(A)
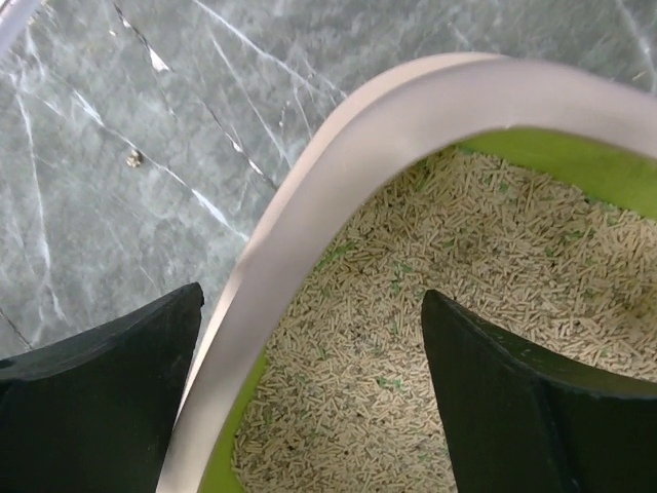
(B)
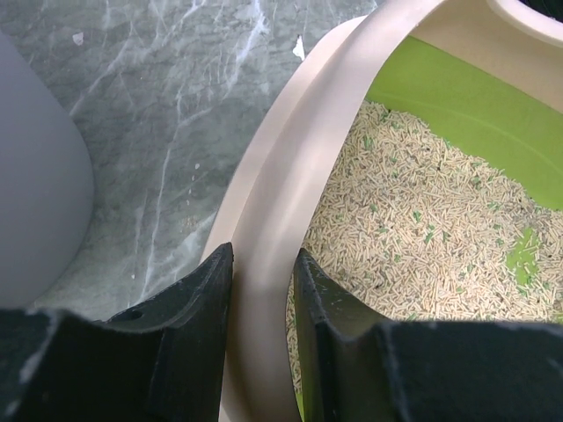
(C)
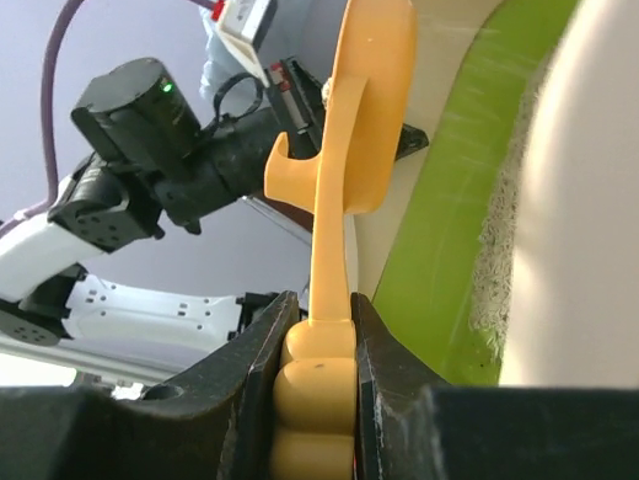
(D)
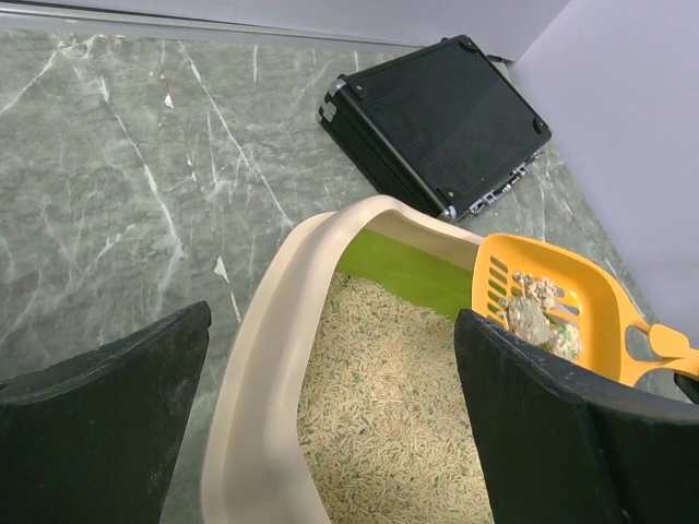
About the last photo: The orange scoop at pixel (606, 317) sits 11.1 inches from the camera.
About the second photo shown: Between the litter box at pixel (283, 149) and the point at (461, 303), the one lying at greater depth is the point at (461, 303).
